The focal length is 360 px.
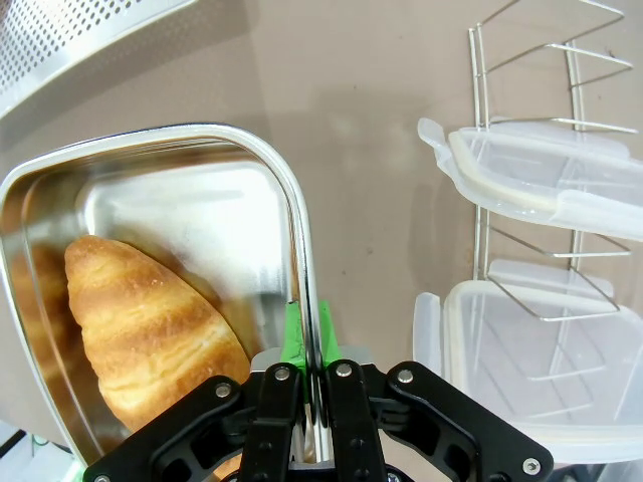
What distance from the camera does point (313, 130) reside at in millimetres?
263

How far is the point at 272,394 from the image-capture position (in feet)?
0.31

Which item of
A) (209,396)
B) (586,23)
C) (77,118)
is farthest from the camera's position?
(77,118)

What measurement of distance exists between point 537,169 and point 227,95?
0.25 metres

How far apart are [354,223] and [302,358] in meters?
0.17

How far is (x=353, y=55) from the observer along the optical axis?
0.25 metres

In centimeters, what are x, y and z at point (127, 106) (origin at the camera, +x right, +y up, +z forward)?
(-17.3, 12.2, 26.9)

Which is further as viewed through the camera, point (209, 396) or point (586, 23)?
point (586, 23)

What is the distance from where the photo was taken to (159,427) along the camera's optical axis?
0.264 feet

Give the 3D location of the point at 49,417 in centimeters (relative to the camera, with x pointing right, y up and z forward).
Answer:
(-38.9, -24.0, 36.6)

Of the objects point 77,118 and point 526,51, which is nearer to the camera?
point 526,51

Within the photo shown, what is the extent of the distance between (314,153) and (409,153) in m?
0.07

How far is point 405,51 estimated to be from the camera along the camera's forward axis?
0.800 feet

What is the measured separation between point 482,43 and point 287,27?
0.500ft

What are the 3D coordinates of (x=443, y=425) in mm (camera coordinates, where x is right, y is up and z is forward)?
(31, -46, 83)

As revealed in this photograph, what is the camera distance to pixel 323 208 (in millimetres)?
275

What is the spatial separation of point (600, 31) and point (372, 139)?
24.6 cm

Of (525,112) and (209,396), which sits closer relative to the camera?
(209,396)

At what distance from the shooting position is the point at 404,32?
0.24m

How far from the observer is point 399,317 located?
0.948 ft

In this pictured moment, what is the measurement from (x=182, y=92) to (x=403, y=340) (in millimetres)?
275

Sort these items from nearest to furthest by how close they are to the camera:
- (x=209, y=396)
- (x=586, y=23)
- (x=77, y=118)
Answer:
(x=209, y=396)
(x=586, y=23)
(x=77, y=118)

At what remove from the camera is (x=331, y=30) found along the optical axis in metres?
0.24
